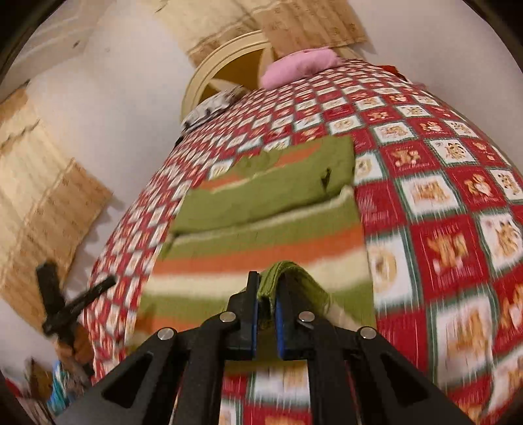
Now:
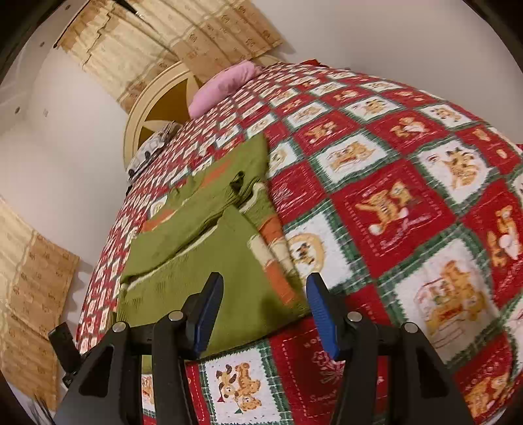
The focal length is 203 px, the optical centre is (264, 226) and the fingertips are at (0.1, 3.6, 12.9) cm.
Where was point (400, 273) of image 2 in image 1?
[444, 308]
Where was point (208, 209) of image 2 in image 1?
[289, 192]
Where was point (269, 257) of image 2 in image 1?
[349, 260]
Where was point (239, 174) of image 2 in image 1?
[327, 171]
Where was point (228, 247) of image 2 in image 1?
[308, 238]
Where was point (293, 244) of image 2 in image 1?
[372, 256]
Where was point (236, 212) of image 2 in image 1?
[320, 207]
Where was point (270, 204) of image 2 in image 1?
[355, 211]
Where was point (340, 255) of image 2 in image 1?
[407, 278]
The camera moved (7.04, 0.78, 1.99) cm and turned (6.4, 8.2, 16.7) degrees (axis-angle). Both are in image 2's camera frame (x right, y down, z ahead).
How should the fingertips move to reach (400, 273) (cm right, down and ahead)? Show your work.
Same point in image 1: (444, 308)
Lens distortion: too large to triangulate
Depth by eye: about 12.1 cm
Right of the camera: about 9.9 cm
Down from the camera: about 3.4 cm
From the fingertips = (right, down, depth) - fingertips = (9.9, 3.4, 12.1) - (0.1, 3.6, 12.9) = (9.8, -0.2, -0.8) cm
Between the fingers? no
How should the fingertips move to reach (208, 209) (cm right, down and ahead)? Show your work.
Same point in image 1: (289, 192)
Lens distortion: small
Without the rotation = (289, 192) rotated by (-6.4, -8.2, -16.7) degrees = (253, 213)
Disparity in x = 253 - 208 = 45 px
Pixels from centre = 253 - 264 = -11 px
Depth = (focal length * move right - pixels from centre * move ahead) / disparity = (203 * 7.04 - (-11) * 1.99) / 45 = (1429.12 - (-21.89)) / 45 = 1451.01 / 45 = 32.2 cm
Right of the camera: about -9.2 cm
Down from the camera: about -2.9 cm
From the fingertips = (right, down, depth) - fingertips = (-9.2, -2.9, 32.2) - (0.1, 3.6, 12.9) = (-9.3, -6.5, 19.3) cm
Between the fingers? no
